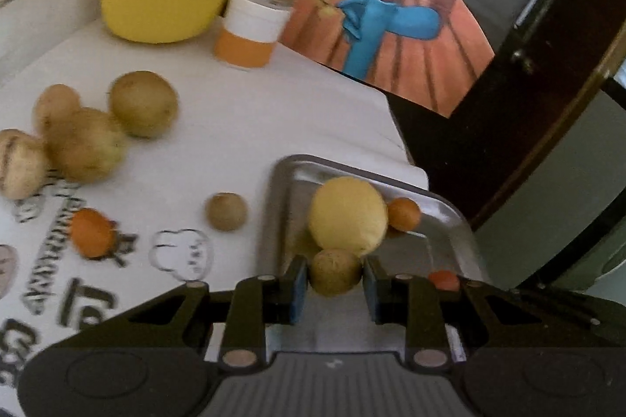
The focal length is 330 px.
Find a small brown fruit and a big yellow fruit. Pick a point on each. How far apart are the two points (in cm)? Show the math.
Small brown fruit: at (336, 278), depth ≈ 14.2 cm
Big yellow fruit: at (348, 214), depth ≈ 21.5 cm
Difference across the image ≈ 2.4 cm
Depth difference = 21.5 − 14.2 = 7.3 cm
Straight-line distance = √(difference across the image² + depth difference²) = √(2.4² + 7.3²) = 7.7 cm
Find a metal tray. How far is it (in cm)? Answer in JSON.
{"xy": [289, 184], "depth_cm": 26.7}
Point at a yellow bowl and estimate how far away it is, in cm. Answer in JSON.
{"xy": [157, 8], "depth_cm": 27.9}
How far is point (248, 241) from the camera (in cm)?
21.7
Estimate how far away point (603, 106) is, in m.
0.541
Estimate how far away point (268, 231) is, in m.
0.219
